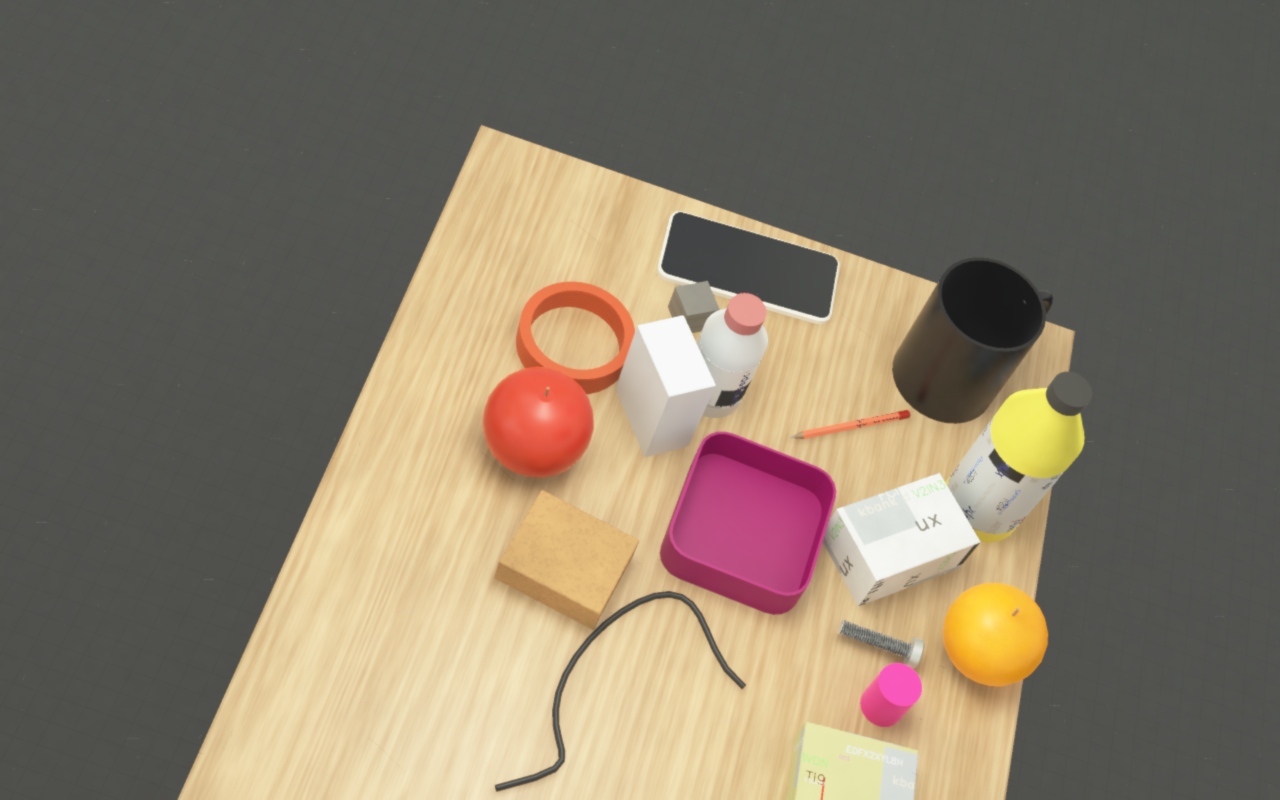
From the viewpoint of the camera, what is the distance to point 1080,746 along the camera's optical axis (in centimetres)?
223.7

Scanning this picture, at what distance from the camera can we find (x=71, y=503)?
6.994 ft

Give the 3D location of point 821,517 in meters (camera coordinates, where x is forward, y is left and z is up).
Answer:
(1.284, -0.142, -0.092)

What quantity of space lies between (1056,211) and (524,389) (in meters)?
1.754

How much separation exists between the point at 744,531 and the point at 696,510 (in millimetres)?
40

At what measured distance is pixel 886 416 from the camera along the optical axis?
134.8 cm

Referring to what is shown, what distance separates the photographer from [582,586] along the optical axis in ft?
3.897

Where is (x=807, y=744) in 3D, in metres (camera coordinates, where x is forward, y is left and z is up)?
(1.160, -0.118, -0.243)

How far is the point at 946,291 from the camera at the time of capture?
1.346 m

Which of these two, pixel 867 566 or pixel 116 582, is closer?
pixel 867 566

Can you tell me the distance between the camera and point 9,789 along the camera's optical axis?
1930 mm

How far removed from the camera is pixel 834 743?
1164 millimetres

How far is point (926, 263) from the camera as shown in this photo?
263.3 cm

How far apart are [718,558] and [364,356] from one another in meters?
1.188

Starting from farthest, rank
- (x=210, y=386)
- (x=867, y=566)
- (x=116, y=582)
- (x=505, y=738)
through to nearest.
(x=210, y=386) → (x=116, y=582) → (x=867, y=566) → (x=505, y=738)

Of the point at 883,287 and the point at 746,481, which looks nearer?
the point at 746,481

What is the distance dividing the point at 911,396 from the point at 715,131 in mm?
1407
